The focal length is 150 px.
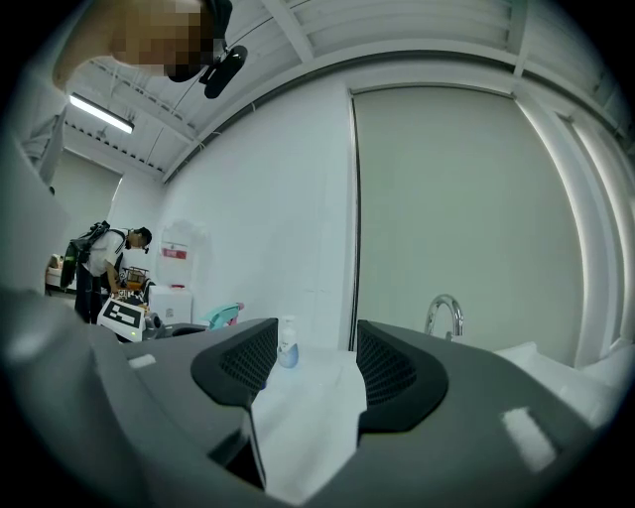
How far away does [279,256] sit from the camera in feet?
2.084

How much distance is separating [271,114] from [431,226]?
147.6 cm

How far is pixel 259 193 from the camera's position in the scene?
78.4cm

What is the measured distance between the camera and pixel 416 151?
2.019ft

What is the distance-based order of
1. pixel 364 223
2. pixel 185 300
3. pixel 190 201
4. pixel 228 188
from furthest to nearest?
pixel 190 201 > pixel 228 188 > pixel 185 300 > pixel 364 223

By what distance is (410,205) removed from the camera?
0.590 metres

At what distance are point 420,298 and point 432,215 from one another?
0.350m

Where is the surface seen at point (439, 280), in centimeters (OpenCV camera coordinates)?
(48.1, 12.3, 49.4)

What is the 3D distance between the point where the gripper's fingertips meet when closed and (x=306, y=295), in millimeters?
461

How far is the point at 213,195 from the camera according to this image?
1.031 m

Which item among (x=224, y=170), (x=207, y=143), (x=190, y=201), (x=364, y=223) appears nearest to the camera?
(x=364, y=223)

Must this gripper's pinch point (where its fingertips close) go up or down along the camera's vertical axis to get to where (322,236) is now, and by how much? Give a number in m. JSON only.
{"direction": "up", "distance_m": 0.102}

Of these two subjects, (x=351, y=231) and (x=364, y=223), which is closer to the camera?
(x=351, y=231)

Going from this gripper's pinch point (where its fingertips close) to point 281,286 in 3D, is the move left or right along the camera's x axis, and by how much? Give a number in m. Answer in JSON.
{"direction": "left", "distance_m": 0.142}

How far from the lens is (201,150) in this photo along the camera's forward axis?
163.3 cm

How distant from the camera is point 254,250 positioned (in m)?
0.702

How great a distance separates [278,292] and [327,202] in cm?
42.2

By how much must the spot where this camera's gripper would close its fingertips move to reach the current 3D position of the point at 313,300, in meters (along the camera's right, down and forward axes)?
(-0.010, 0.134, 0.429)

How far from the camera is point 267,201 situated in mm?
741

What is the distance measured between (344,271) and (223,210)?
2.915 feet

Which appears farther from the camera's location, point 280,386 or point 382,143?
point 382,143

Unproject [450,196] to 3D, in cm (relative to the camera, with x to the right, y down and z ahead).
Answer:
(59.5, -23.4, 51.9)

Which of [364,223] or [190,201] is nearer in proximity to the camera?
[364,223]

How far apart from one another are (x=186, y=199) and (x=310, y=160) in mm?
1630

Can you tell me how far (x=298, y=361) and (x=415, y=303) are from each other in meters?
0.479

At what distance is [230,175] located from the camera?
0.992 metres

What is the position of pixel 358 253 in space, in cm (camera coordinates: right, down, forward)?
(17.6, 1.8, 62.8)
